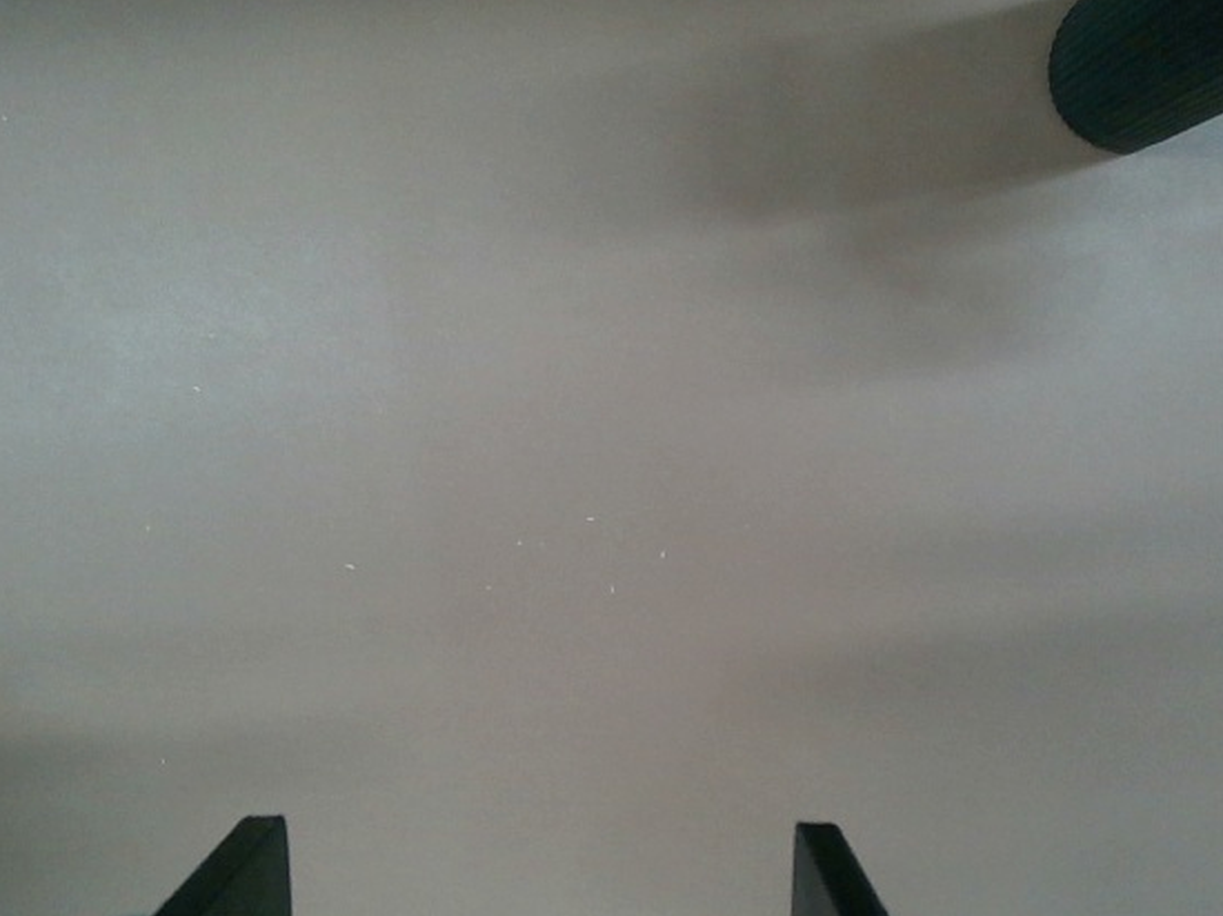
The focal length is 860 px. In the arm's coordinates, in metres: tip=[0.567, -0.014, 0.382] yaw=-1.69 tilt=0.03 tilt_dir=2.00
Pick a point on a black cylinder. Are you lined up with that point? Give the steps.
Black cylinder: pixel (1190, 72)
Spot straight below the gripper: (596, 548)
Error right in the picture ≈ 0.268 m
Error up in the picture ≈ 0.229 m
Picture right, in the arm's axes = (cos(yaw), sin(yaw)) = (cos(-1.69), sin(-1.69)) = (-0.119, -0.993)
Picture up, in the arm's axes = (-sin(yaw), cos(yaw)) = (0.993, -0.119)
Move = error right · picture right + error up · picture up = 0.268 · (-0.119, -0.993) + 0.229 · (0.993, -0.119) = (0.196, -0.293) m
New position = tip + move = (0.567, -0.014) + (0.196, -0.293) = (0.763, -0.307) m
Length of the move = √(0.196² + (-0.293)²) = 0.353 m
Lined up (within 0.02 m)? 0.353 ≥ 0.02, so no
